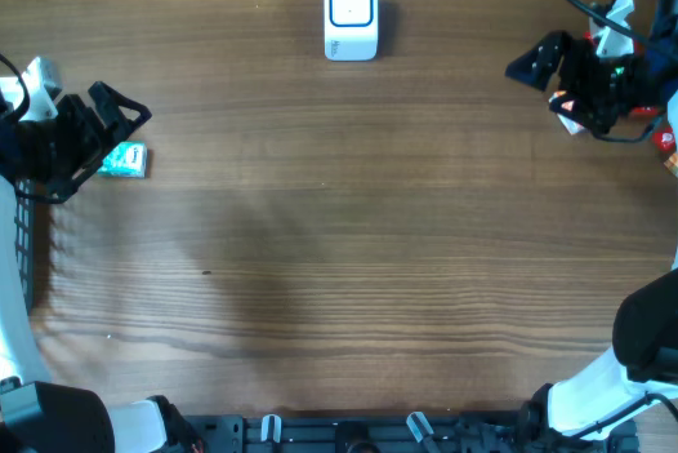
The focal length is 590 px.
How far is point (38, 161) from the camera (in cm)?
57.5
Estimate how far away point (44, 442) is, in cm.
40.4
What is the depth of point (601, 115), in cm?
68.3
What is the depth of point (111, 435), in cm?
48.2
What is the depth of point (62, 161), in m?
0.603
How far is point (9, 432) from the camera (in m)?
0.441
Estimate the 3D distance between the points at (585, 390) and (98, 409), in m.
0.471
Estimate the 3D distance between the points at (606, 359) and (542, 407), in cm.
15.8
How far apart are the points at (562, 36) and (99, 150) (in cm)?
52.1
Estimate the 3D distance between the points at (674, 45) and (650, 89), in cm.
8.5
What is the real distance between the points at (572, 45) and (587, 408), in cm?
39.1
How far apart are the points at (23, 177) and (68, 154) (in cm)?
5.3
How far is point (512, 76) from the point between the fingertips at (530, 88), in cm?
5.8
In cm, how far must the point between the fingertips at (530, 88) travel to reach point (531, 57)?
6.6
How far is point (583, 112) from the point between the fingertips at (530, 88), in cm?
9.2
